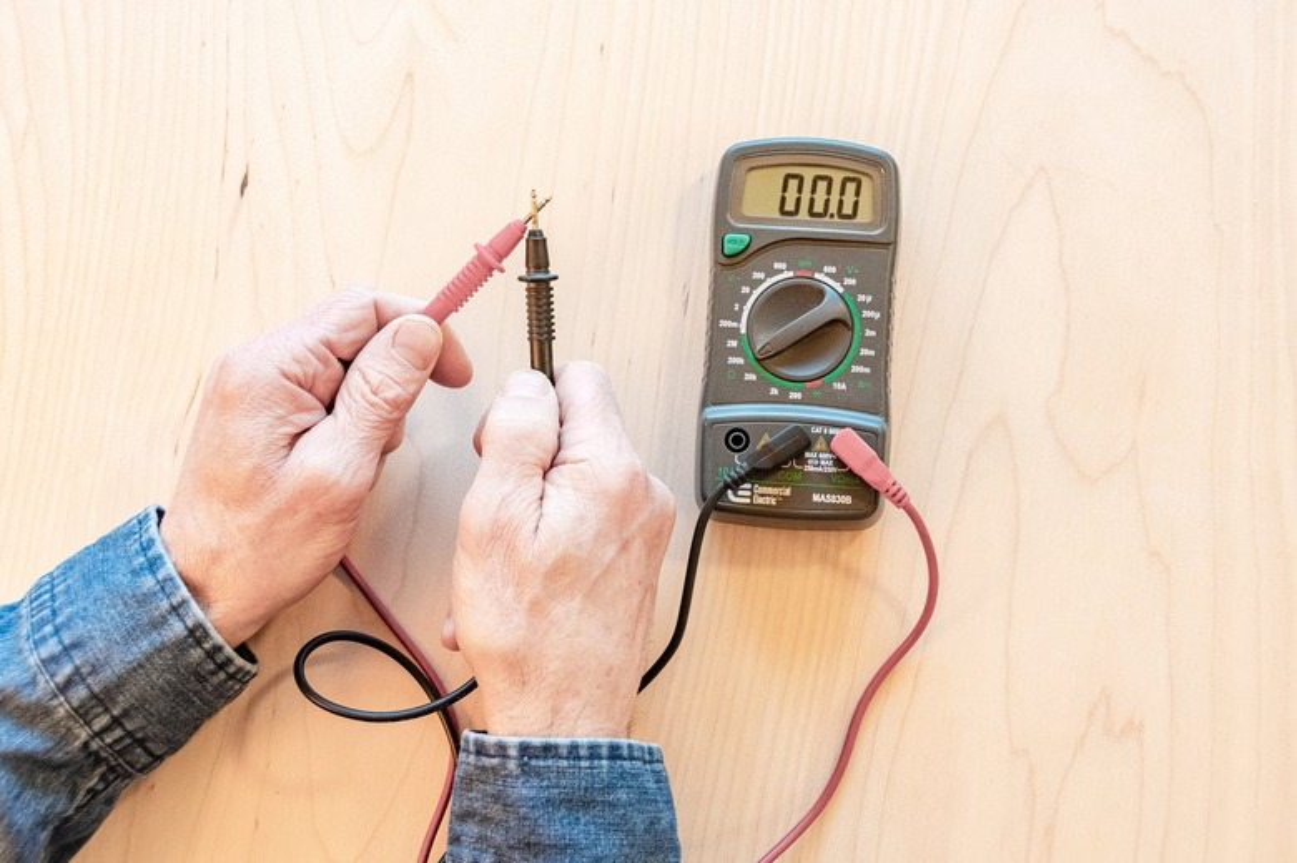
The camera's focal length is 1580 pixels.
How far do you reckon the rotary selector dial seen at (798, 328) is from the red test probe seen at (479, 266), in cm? Approximately 11.3 cm
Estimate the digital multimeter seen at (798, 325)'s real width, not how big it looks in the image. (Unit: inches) Approximately 2.5 in
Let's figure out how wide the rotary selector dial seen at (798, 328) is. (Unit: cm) Approximately 3.8 cm
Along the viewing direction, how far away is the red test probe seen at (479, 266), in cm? Approximately 52.6 cm
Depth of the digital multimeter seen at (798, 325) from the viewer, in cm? Approximately 55.1 cm
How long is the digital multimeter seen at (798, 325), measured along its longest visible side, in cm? Approximately 13.5 cm
